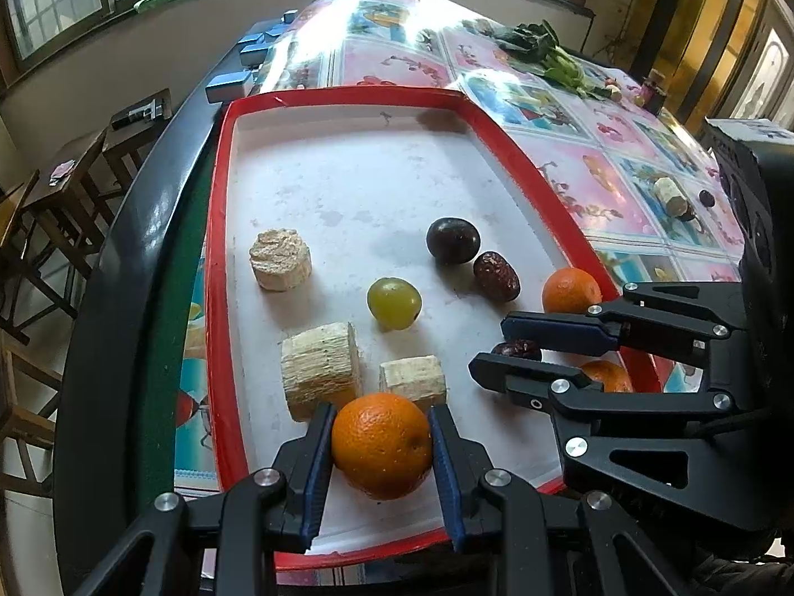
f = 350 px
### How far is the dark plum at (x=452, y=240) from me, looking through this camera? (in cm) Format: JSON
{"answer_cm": 17.5}

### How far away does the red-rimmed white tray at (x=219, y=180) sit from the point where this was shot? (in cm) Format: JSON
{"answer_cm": 17.7}

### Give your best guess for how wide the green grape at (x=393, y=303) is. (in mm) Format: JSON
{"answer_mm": 24}

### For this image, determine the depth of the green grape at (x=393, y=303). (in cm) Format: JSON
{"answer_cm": 15.5}

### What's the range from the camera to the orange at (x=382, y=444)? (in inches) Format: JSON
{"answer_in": 3.8}

